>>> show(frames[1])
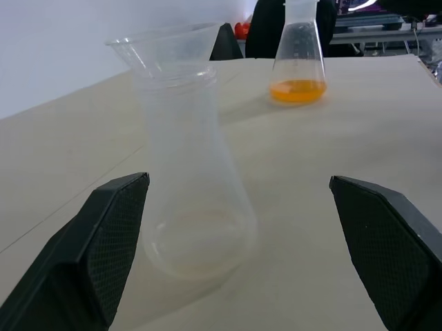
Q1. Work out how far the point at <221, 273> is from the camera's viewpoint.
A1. approximately 185 millimetres

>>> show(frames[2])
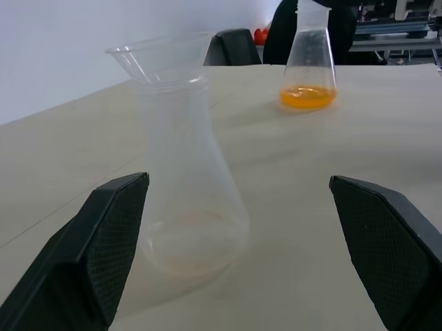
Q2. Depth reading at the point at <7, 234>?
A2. approximately 257 millimetres

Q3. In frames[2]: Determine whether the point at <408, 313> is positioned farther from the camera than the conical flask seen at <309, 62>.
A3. no

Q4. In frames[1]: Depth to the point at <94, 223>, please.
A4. approximately 62 millimetres

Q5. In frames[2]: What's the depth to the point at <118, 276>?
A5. approximately 72 millimetres

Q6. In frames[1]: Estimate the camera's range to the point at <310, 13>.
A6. approximately 377 millimetres

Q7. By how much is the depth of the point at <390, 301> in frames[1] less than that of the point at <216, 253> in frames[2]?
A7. 135 millimetres

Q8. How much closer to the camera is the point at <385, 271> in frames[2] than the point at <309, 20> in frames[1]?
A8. 311 millimetres

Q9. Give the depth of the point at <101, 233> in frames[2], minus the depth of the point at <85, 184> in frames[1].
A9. -251 millimetres

